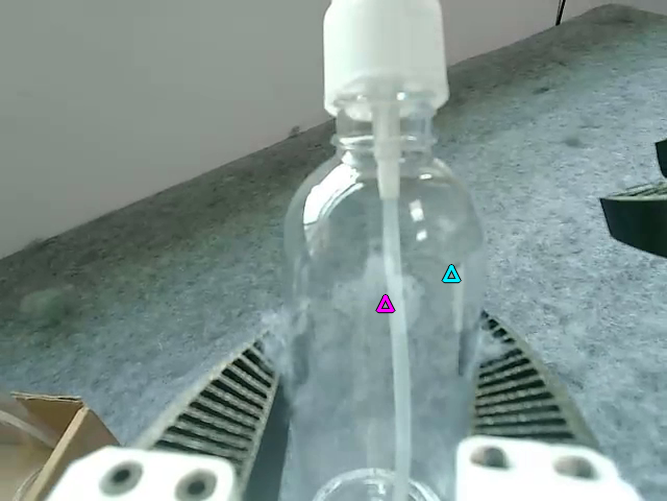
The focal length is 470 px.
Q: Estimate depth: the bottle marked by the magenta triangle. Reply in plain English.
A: Roughly 9.7 cm.
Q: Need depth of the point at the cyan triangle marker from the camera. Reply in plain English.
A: Close to 10.1 cm.
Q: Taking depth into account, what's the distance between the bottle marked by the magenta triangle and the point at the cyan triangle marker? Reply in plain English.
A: About 1.6 cm apart.
